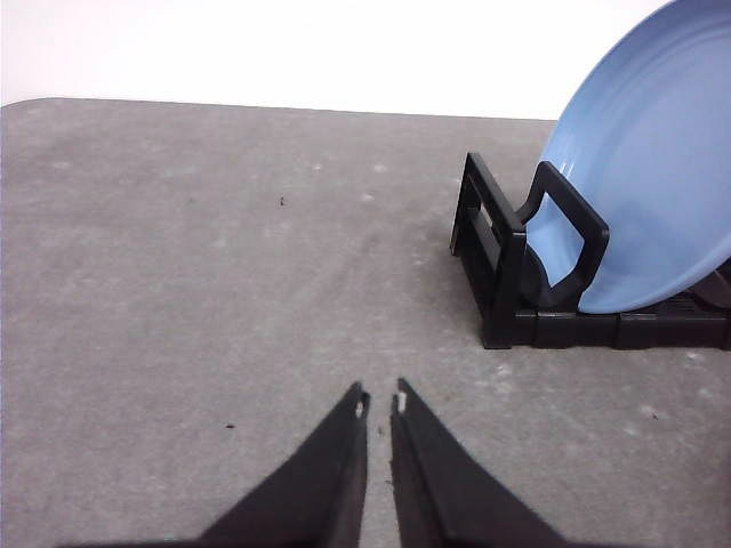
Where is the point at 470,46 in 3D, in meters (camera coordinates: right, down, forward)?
(0.113, -0.287, 0.658)

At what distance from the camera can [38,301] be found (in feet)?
1.046

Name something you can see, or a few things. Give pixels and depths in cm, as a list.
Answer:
- rack (503, 285): 29.3 cm

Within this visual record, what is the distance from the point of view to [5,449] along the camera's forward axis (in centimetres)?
23.2

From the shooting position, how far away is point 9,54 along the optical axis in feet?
2.088

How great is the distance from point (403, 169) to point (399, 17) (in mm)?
224

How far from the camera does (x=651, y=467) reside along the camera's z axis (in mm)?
249

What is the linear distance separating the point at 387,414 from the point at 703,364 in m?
0.197

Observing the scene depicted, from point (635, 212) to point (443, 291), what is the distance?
0.131 metres

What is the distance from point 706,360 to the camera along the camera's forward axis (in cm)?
31.8

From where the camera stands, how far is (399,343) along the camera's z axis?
12.24 inches

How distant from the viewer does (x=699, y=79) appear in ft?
1.028

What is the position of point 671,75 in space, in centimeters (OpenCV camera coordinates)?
(18.7, -12.7, 33.6)

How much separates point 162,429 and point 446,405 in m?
0.139

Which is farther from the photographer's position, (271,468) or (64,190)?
(64,190)

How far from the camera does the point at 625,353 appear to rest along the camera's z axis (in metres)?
0.319

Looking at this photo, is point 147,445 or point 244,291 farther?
point 244,291

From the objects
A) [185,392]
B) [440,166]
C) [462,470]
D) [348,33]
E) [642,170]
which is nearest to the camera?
[462,470]
